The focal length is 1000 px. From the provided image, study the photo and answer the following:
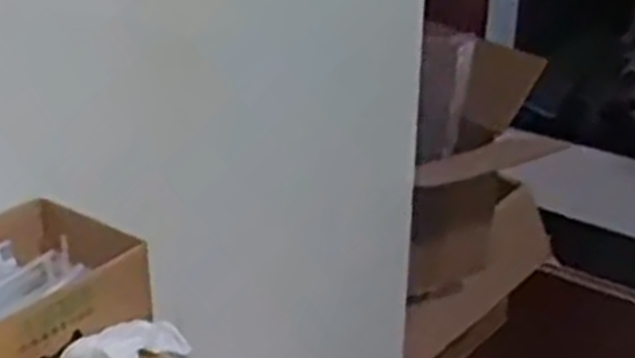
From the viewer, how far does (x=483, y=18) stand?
2642 mm

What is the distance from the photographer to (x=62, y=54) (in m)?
1.35

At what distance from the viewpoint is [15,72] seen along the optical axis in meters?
1.35

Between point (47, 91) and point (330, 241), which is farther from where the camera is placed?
point (330, 241)

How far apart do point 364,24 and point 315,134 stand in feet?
0.65

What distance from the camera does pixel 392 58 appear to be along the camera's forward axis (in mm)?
1265

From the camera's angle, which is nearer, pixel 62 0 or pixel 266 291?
pixel 62 0

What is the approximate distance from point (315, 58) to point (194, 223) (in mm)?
348

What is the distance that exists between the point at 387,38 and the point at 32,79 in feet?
1.62

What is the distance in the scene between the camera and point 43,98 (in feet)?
4.51

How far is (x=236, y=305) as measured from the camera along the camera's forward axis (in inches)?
61.43

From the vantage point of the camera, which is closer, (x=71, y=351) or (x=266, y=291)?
(x=71, y=351)

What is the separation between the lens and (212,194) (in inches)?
56.88

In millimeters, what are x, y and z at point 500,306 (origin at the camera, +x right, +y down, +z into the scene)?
(357, 251, 2074)

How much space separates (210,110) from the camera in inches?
53.47

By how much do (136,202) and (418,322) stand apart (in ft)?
2.33

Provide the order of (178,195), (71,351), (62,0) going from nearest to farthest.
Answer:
(71,351) < (62,0) < (178,195)

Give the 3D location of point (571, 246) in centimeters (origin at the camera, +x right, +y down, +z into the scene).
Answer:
(68.9, 18.3, 290.8)

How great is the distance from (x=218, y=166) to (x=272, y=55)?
0.24 m

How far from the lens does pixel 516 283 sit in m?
2.10

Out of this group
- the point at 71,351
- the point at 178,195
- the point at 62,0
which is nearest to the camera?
the point at 71,351

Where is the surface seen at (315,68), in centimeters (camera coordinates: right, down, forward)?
(-0.3, -14.0, 128.6)

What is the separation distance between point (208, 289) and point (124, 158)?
0.26 metres
